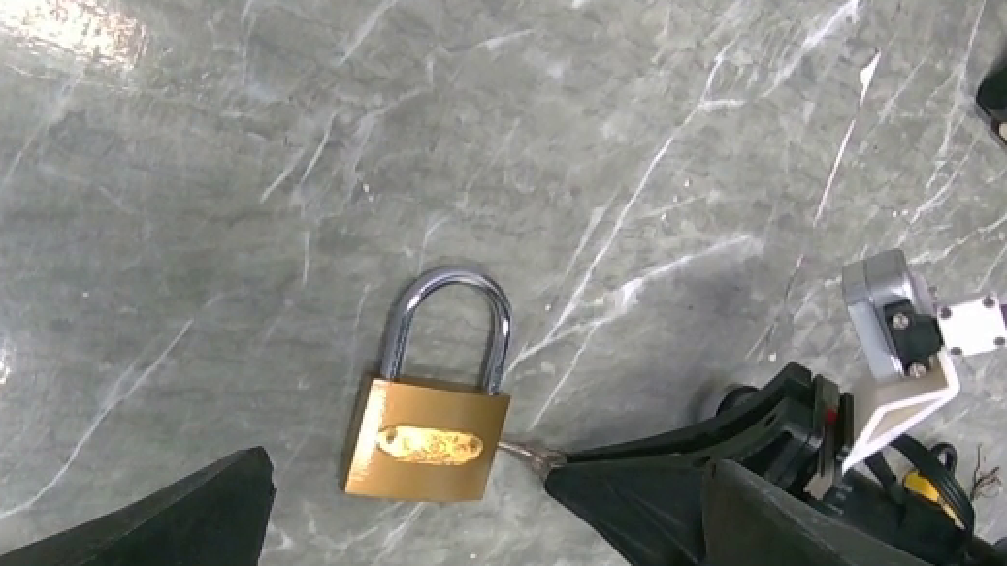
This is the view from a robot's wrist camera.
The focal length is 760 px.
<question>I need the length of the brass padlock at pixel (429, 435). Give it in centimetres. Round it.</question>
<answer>10 centimetres</answer>
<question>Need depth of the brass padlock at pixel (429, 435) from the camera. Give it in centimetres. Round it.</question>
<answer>32 centimetres</answer>
